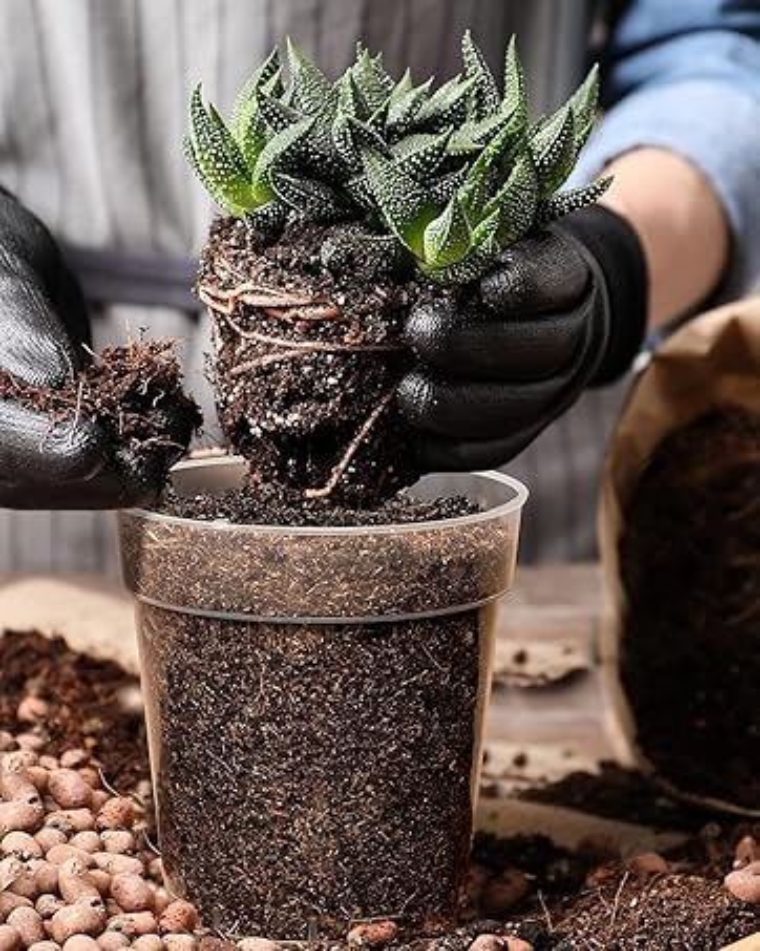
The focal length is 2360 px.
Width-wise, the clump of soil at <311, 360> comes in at 8.3 centimetres.
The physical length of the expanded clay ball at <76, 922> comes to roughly 1.9 centimetres.
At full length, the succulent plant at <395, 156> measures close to 14.1 centimetres.
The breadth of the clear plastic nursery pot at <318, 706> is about 13.9 centimetres.
